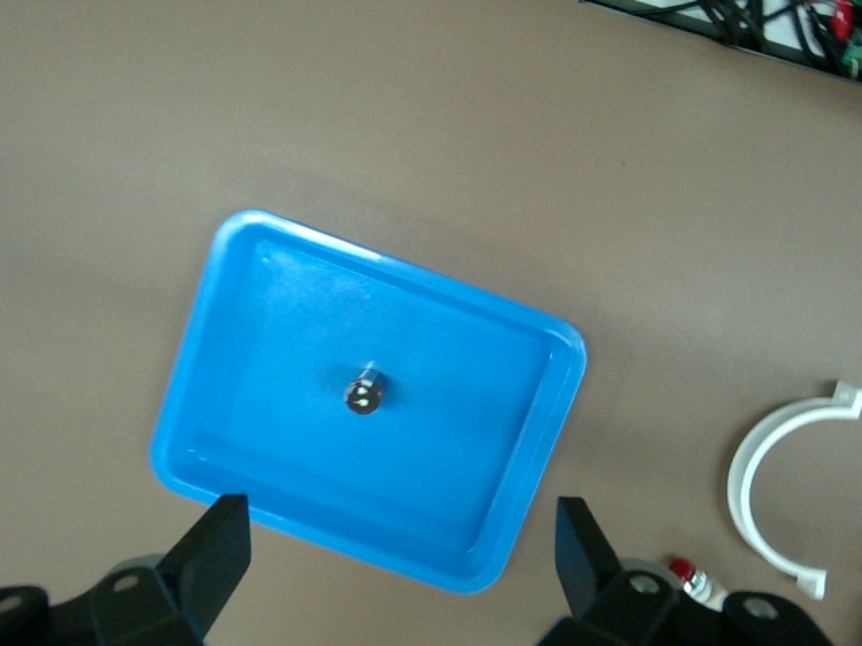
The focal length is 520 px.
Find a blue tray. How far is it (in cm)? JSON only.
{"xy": [418, 487], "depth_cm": 49.1}
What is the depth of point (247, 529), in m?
0.150
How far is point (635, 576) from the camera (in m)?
0.108
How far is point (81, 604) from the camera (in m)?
0.104
